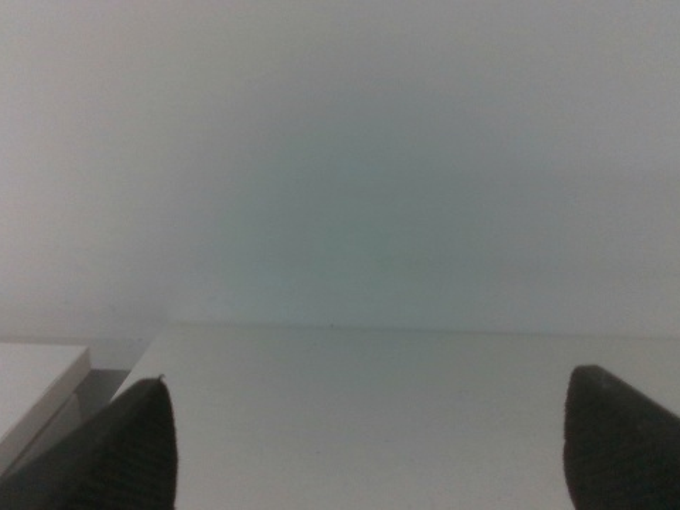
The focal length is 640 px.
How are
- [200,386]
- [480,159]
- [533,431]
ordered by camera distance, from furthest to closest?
[480,159] → [200,386] → [533,431]

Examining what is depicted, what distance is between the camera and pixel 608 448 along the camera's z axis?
99 mm

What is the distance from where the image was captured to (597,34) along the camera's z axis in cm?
56.1

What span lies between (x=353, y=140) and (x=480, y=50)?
0.140 m

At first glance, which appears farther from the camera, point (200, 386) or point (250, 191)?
point (250, 191)

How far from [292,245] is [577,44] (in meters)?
0.322

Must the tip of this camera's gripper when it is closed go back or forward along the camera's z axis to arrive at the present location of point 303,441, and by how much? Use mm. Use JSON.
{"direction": "forward", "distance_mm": 361}

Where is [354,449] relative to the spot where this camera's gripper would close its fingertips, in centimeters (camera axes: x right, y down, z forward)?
(0.4, 11.4, 35.2)

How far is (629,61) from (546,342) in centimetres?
27.6

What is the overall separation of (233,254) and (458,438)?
293 mm

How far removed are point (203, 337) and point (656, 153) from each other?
47.1cm

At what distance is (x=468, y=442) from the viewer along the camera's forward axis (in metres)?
0.479

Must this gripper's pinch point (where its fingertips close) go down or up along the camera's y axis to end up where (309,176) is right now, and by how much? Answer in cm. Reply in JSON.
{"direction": "up", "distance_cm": 10.5}

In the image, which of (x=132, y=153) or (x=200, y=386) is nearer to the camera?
(x=200, y=386)

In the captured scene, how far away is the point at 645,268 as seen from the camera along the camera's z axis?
0.632 m

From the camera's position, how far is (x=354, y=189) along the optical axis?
620mm

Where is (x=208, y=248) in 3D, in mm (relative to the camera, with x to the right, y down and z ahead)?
(-132, -6, 650)

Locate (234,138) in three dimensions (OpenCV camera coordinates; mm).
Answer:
(-100, -110, 609)

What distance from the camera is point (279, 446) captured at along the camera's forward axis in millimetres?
471

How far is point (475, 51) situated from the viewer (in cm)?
57.2

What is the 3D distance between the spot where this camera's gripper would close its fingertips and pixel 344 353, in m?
0.504

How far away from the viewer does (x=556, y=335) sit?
661 mm

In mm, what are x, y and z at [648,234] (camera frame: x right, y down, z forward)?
(300, -20, 620)

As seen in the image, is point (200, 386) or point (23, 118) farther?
point (23, 118)

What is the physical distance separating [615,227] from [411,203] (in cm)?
20.0

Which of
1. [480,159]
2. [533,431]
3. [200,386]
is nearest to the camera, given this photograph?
[533,431]

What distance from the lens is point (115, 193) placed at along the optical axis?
2.080ft
